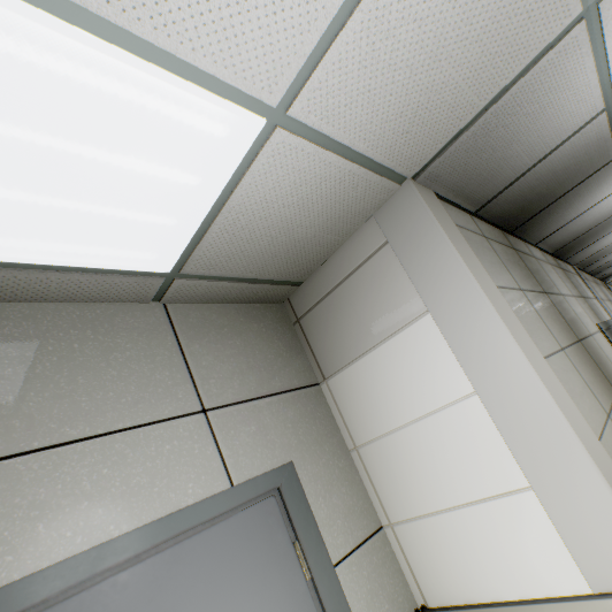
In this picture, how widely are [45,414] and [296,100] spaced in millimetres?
1584

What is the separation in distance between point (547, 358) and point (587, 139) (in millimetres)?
1648

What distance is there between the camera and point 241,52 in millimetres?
1184

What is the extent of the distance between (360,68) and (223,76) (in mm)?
506

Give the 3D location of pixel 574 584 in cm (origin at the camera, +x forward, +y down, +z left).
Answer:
(153, 126, -122)

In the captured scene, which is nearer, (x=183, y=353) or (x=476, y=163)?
(x=183, y=353)

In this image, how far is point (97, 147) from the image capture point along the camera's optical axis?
49.9 inches

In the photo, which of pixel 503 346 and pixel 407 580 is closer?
pixel 503 346

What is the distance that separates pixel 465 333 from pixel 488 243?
118 cm

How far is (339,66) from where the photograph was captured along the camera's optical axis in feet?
4.42

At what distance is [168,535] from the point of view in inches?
59.8

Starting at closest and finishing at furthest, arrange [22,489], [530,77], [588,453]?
[22,489] < [588,453] < [530,77]

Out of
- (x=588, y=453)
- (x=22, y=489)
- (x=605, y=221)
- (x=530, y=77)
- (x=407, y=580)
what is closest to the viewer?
(x=22, y=489)

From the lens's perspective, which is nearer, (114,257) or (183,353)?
(114,257)

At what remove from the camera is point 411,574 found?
209 centimetres

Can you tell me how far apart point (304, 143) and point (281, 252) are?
0.76m

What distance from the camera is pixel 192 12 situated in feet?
3.45

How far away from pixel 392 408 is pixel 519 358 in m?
0.80

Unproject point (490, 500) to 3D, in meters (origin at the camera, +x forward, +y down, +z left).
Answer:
(1.79, 1.01, -0.95)

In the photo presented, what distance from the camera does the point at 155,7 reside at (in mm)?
1014

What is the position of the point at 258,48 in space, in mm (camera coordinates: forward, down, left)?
(1195, -786, 142)

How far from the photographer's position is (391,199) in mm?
2184

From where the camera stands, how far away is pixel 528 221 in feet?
11.4
